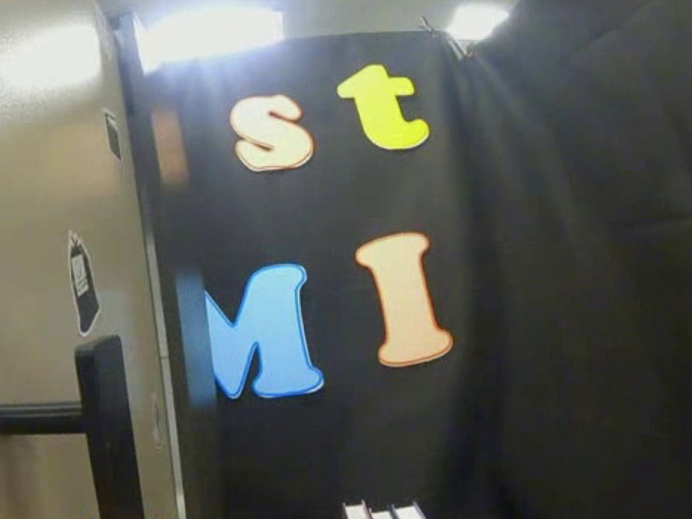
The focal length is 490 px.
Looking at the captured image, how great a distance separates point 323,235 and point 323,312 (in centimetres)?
14.7

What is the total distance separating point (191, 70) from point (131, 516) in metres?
0.983

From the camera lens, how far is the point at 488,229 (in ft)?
2.832

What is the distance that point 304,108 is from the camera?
894 mm

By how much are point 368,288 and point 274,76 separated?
510 millimetres

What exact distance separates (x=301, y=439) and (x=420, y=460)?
0.214 metres

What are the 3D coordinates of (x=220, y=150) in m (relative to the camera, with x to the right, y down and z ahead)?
(-0.219, -0.230, 0.841)

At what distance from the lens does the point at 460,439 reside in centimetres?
75.8

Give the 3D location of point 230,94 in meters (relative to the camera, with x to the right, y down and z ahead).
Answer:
(-0.199, -0.375, 0.885)

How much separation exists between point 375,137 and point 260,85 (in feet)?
0.837

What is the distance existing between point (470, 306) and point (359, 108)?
456mm

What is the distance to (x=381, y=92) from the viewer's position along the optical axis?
36.65 inches

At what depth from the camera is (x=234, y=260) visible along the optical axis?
30.78 inches

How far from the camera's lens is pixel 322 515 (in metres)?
0.700

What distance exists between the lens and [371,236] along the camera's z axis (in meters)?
0.828

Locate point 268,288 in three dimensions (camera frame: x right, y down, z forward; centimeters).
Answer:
(-12.7, 5.4, 77.7)

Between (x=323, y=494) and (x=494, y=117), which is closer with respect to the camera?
(x=323, y=494)

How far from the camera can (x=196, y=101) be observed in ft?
2.851

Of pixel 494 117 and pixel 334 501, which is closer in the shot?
pixel 334 501

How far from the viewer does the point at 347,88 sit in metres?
0.925
